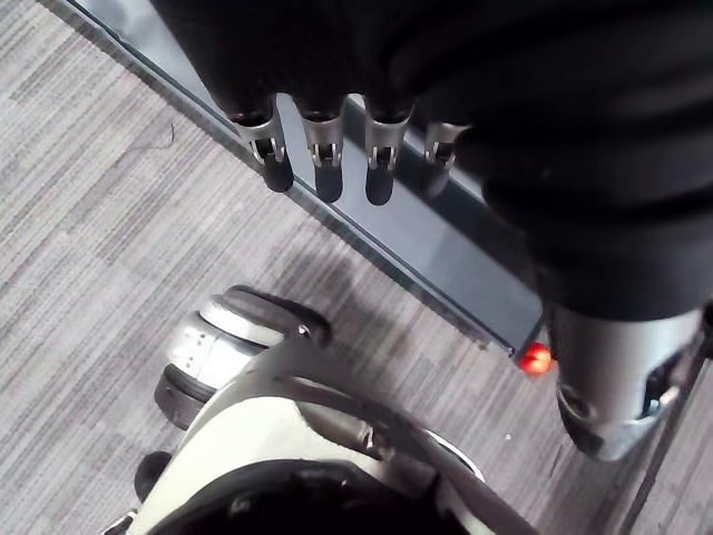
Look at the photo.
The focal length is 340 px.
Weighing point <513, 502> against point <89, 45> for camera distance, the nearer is point <89, 45>.
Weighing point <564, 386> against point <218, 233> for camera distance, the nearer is point <564, 386>.
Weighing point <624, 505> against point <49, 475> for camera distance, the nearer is point <49, 475>.
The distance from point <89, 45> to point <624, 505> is 125.6 cm.
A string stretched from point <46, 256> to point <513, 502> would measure 87.4 cm.
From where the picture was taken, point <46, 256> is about 50.1 cm away.
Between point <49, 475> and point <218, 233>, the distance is 42.9 cm.
